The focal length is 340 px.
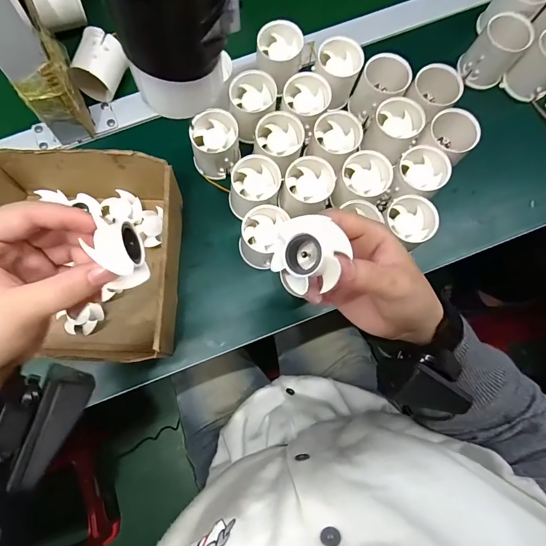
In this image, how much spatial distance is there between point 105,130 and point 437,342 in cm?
42.5

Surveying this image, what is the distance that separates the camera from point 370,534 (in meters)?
0.197

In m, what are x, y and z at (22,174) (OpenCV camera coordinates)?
(-0.277, -0.107, 0.355)

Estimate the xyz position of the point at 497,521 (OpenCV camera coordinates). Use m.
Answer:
(0.125, 0.141, 0.191)

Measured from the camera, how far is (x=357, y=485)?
22.6cm

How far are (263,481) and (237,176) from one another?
0.299m

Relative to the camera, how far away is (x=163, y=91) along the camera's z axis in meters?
0.215

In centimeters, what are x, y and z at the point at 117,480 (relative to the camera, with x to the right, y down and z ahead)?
(-48.6, 64.6, 94.0)

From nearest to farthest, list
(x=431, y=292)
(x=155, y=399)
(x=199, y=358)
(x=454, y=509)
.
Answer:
(x=454, y=509) < (x=431, y=292) < (x=199, y=358) < (x=155, y=399)

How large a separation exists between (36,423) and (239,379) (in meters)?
0.389

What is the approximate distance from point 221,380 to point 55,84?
0.431 metres

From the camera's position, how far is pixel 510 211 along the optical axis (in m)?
0.443

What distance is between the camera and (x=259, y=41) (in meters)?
0.416

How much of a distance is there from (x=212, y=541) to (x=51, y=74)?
1.409 feet

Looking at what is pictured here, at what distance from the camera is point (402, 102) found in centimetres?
40.9

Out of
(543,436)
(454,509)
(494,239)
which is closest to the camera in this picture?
(454,509)

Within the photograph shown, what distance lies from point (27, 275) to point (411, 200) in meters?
0.360

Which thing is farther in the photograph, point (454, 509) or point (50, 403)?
point (454, 509)

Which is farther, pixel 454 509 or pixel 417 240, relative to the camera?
pixel 417 240

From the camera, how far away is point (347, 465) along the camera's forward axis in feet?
0.813

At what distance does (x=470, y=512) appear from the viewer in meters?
0.198

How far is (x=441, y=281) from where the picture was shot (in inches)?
47.94

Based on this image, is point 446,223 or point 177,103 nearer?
point 177,103
